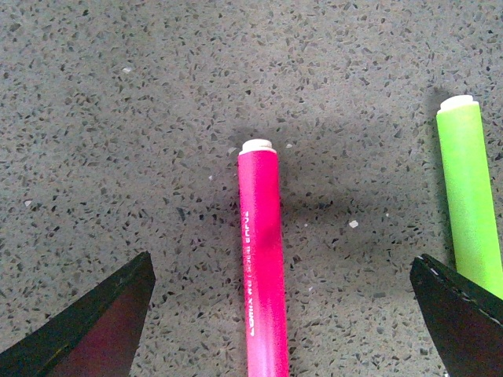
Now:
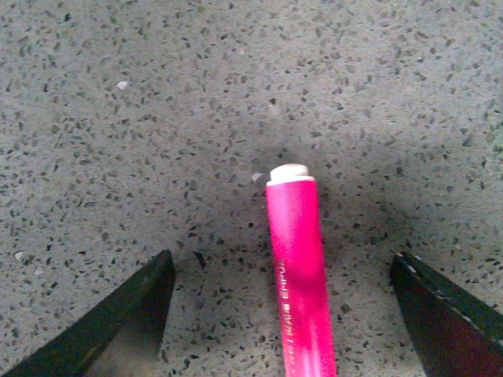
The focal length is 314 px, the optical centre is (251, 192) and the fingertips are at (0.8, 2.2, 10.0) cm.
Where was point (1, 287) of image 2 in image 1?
[10, 228]
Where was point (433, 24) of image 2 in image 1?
[376, 43]
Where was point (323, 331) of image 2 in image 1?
[277, 275]
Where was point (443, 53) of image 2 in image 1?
[383, 65]
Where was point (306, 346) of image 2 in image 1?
[262, 288]
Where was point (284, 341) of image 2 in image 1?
[245, 282]
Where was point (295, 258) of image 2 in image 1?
[258, 213]
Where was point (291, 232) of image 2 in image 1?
[256, 191]
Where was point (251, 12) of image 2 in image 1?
[235, 21]
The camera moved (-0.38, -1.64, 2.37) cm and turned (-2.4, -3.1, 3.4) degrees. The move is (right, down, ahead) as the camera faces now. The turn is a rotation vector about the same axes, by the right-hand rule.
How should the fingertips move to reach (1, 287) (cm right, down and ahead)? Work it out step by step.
In image 1: (10, 228)
Lens distortion: small
Corrected for the turn = (10, 228) rotated by (2.4, 3.1, -3.4) degrees = (39, 227)
Parallax in y = 227 - 287 = -60 px
Pixels from centre = 227 - 192 = 35 px
Depth = (focal length × move down - pixels from centre × move ahead) / parallax = (314 × (-1.64) - 35 × 2.37) / (-60) = (-514.96 - 82.95) / (-60) = -597.91 / (-60) = 10.0 cm
Right of the camera ≈ -8.1 cm
Down from the camera ≈ 3.0 cm
Offset = (right, down, depth) - fingertips = (-8.1, 3.0, 10.0) - (0.8, 2.2, 10.0) = (-8.9, 0.8, 0.0) cm
If I closed now, would that point be between the fingertips? no
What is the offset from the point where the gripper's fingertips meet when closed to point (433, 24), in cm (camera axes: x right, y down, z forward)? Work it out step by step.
In image 1: (376, 43)
Lens distortion: small
Corrected for the turn = (376, 43) rotated by (2.4, 3.1, -3.4) degrees = (389, 15)
Parallax in x = 389 - 433 = -44 px
Pixels from centre = 389 - 251 = 138 px
Depth = (focal length × move right - pixels from centre × move ahead) / parallax = (314 × (-0.38) - 138 × 2.37) / (-44) = (-119.32 - 327.06) / (-44) = -446.38 / (-44) = 10.1 cm
Right of the camera = (x - centre x) × depth / focal length = (433 - 251) × 10.1 / 314 = 5.9 cm
Down from the camera = (y - centre y) × depth / focal length = (24 - 192) × 10.1 / 314 = -5.4 cm
Offset = (right, down, depth) - fingertips = (5.9, -5.4, 10.1) - (0.8, 2.2, 10.0) = (5.1, -7.6, 0.1) cm
If I closed now, would that point be between the fingertips? no
